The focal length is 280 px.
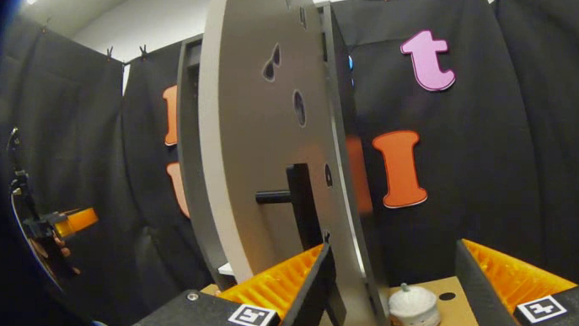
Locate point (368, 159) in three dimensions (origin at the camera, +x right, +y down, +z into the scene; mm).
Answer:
(296, -12, 986)

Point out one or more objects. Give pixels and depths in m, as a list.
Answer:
- handle [297, 205]: 0.165 m
- door [268, 150]: 0.210 m

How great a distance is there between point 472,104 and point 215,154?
102.4cm

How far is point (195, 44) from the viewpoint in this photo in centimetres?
58.9

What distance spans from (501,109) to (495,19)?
1.669ft

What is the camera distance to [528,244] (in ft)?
2.322

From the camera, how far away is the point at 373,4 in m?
0.976

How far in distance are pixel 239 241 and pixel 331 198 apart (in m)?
0.275

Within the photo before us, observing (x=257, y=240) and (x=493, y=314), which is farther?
(x=257, y=240)

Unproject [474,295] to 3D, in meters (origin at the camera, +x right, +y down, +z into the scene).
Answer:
(0.075, 0.075, 0.090)

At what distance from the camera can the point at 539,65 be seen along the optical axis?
1.962ft

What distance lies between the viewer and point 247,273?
0.149 metres

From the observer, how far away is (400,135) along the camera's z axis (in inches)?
37.09

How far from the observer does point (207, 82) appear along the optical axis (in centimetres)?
15.0

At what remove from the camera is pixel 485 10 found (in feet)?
2.542

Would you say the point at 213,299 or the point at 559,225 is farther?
the point at 559,225

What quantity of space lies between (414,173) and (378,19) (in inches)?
30.05

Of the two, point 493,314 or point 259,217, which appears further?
point 259,217
